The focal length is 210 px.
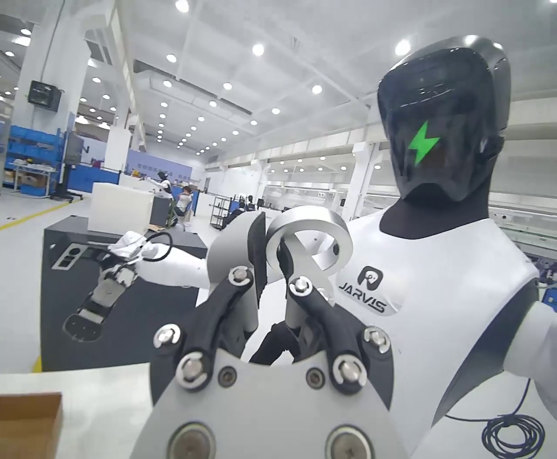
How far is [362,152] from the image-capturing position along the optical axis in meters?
6.23

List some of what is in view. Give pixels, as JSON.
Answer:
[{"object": "large metal ring", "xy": [311, 244]}]

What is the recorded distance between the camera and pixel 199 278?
1.955 ft

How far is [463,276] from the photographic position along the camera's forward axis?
23.6 cm

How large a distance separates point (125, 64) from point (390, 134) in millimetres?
8025

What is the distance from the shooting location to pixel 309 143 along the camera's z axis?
24.379 feet

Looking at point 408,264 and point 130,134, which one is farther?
point 130,134

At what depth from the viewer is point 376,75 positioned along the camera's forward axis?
14.333 ft

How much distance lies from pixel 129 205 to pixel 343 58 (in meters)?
5.18

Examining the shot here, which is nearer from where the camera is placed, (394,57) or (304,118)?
(394,57)

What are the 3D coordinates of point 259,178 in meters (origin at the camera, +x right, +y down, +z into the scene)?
(-0.433, -2.017, 7.842)

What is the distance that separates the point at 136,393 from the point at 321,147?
7742 mm

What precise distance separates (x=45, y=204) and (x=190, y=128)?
195.36 inches

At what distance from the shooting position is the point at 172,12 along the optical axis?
394.8 centimetres

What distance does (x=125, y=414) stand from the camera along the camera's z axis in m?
0.45

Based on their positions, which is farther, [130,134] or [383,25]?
[130,134]

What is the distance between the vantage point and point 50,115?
4468mm

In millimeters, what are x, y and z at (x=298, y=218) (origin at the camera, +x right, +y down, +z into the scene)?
(16, -8, 119)
